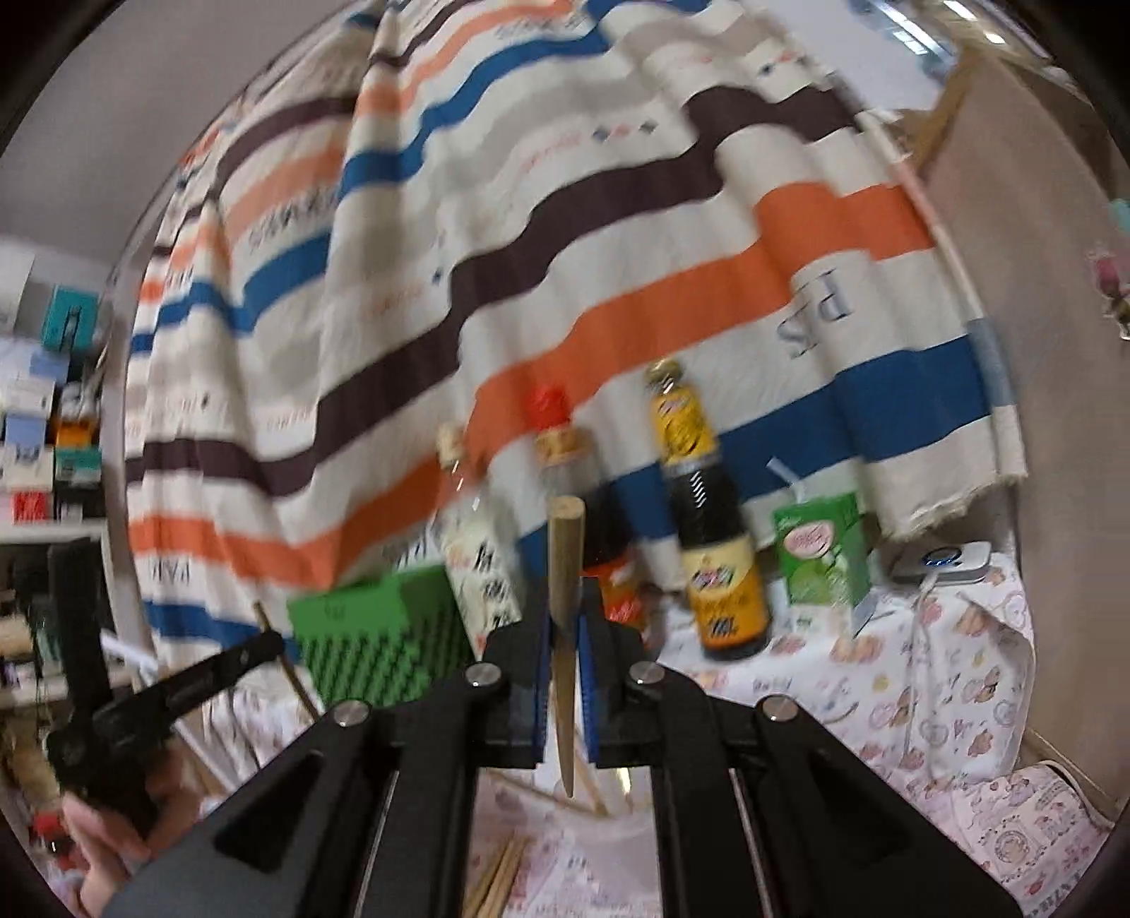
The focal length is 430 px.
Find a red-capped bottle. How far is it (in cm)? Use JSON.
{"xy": [571, 467], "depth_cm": 36.3}
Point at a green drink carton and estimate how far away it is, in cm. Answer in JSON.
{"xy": [821, 546], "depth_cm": 27.9}
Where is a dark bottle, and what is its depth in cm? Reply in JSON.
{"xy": [724, 585], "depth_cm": 30.2}
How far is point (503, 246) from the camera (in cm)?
40.2
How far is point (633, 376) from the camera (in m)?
0.35
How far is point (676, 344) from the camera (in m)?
0.34
